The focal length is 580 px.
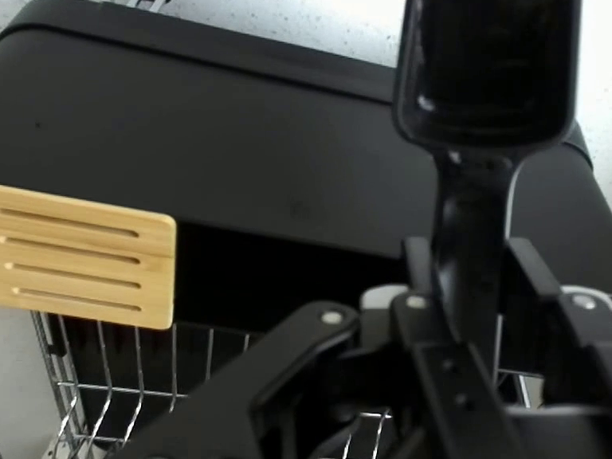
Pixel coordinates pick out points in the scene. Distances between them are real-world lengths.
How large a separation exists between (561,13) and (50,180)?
162 mm

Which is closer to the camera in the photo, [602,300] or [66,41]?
[602,300]

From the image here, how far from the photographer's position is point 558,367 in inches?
4.77

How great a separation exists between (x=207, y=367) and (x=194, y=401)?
381 mm

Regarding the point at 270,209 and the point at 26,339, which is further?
the point at 26,339

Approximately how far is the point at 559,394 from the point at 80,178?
0.162 metres

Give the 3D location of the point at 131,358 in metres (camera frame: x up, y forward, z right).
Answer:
(-0.101, 0.473, -0.135)

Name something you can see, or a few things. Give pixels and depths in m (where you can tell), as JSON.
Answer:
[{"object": "black utensil holder", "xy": [202, 134], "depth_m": 0.233}, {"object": "slotted wooden insert", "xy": [74, 262], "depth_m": 0.213}, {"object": "black measuring cup", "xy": [489, 38], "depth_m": 0.134}, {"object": "wire rack", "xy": [114, 388]}]

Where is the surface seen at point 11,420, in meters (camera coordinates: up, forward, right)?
(-0.222, 0.723, -0.341)

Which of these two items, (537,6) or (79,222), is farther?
(79,222)

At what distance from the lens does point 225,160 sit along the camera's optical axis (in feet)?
0.737

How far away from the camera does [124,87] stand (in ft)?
0.811

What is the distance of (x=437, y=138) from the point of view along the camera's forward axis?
0.463ft

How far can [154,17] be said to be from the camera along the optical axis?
285 mm

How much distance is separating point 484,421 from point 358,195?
0.147 m

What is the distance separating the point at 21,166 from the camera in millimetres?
202

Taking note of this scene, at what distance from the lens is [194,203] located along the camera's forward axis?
8.04 inches

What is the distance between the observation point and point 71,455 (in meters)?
0.552
